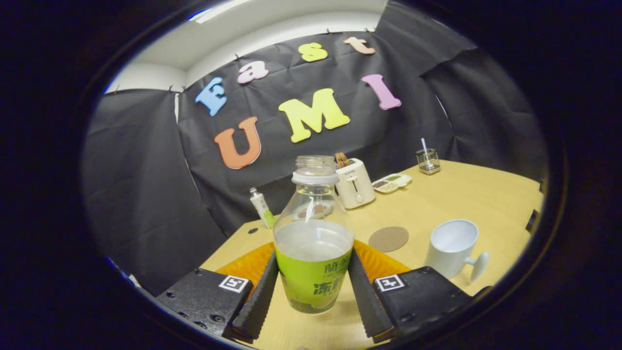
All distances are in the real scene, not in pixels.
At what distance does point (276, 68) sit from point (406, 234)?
1.114 meters

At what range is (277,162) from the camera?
2.552 feet

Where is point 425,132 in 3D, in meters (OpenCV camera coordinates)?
(0.665, -0.315, 0.729)

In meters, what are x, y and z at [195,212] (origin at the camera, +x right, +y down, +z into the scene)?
(-0.657, 0.217, 0.645)

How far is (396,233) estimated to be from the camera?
304 millimetres

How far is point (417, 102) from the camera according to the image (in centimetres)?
70.3

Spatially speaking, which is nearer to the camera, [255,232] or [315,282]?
[315,282]

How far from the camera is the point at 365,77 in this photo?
0.702 meters

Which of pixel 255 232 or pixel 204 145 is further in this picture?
pixel 204 145

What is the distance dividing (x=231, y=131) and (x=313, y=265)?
90.8cm

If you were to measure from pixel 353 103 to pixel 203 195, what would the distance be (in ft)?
3.387

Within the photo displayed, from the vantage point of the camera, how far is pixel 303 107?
0.756 meters

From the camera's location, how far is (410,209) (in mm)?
375

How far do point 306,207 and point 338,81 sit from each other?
3.006 ft

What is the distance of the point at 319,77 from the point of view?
0.727 metres

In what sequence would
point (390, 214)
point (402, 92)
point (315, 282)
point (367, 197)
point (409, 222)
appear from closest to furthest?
point (315, 282)
point (409, 222)
point (390, 214)
point (367, 197)
point (402, 92)

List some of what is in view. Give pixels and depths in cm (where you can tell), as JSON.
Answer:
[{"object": "small divided tray", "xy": [391, 182], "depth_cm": 60.3}, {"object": "orange mat", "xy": [384, 260], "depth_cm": 9.4}, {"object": "white toaster", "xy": [355, 183], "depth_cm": 50.0}, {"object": "glass holder", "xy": [428, 161]}, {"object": "round brown coaster", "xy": [388, 238], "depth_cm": 29.4}, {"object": "white cup", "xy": [453, 248]}]

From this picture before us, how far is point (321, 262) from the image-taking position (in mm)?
91
